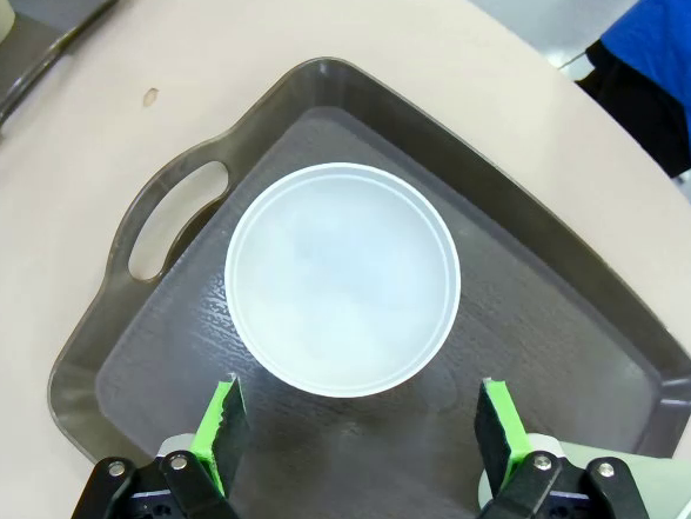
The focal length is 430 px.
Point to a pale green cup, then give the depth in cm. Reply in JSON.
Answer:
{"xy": [666, 500], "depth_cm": 9.6}

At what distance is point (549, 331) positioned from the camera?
0.262m

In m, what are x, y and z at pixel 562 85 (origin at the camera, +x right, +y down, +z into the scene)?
(0.184, -0.151, 0.312)

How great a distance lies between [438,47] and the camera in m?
0.302

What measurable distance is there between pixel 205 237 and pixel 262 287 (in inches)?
2.31

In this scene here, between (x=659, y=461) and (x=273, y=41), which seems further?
(x=273, y=41)

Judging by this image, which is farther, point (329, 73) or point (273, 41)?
point (273, 41)

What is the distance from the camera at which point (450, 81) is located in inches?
11.67

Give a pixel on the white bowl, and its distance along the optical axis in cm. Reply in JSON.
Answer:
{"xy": [342, 278], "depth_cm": 24.5}

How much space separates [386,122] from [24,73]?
29.1 cm

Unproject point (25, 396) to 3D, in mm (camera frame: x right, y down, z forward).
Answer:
(-217, 89, 219)

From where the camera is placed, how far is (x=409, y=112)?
257 mm

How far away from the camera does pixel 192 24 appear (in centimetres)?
28.3

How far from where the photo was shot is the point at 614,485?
7.5 centimetres

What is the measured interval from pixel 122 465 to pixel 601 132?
15.20 inches

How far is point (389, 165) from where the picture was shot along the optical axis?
0.273m

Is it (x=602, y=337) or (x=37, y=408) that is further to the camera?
(x=602, y=337)

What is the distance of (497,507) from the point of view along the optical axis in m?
0.075

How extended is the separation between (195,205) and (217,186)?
0.018 m
